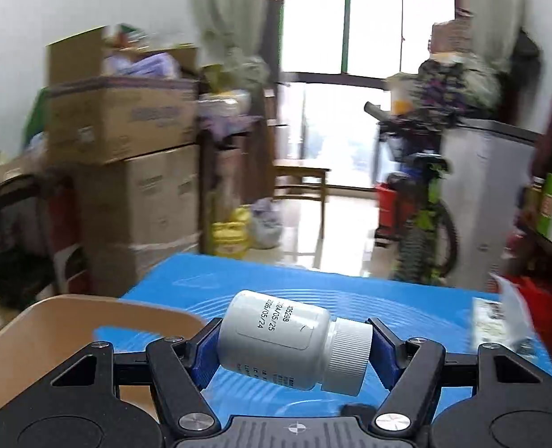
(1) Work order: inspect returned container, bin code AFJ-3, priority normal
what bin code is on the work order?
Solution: The bin code is AFJ-3.
(2) which is deeper the blue mat located at (388, 293) or pixel (526, 174)
Solution: pixel (526, 174)
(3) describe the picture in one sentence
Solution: A black two-fingered gripper holds an object over a blue surface in a cluttered room, with a bicycle, stacked boxes and a bright window behind.
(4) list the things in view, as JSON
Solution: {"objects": ["black gripper", "white bottle with printed text", "blue tabletop", "open box", "stacked cardboard boxes", "wooden stool or chair", "bicycle", "window", "curtain"]}
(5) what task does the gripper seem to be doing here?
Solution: It seems to be picking up or moving a small white bottle, possibly to or from the open box nearby.
